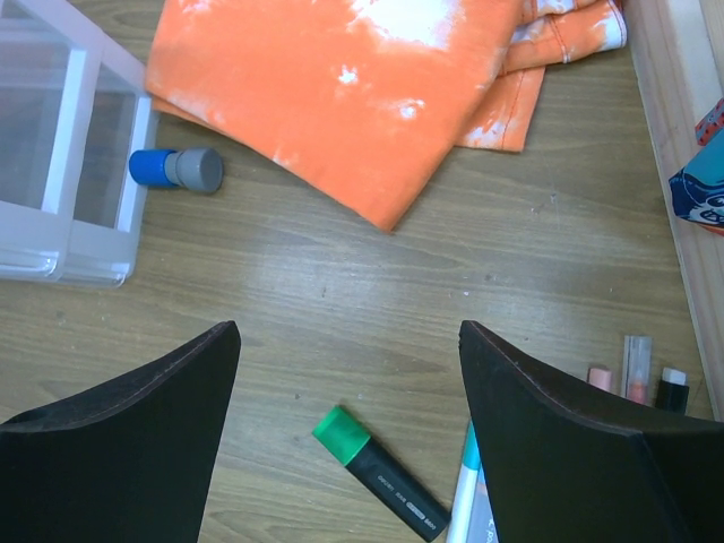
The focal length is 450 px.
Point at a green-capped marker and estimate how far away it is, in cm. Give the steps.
Location: (379, 468)
Edge pixels: (367, 489), (397, 460)
Size in pixels = sqrt((397 - 367)^2 + (489 - 460)^2) = 42 px
Real size ≈ 2.7 cm
Distance = focal length * real size / size in pixels = 450 * 2.7 / 42 = 28.9 cm
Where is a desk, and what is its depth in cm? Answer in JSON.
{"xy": [341, 284], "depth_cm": 32.2}
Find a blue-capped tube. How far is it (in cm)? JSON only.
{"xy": [175, 169], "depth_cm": 32.2}
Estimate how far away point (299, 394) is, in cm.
32.0
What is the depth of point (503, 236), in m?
0.30
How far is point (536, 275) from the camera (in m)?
0.30
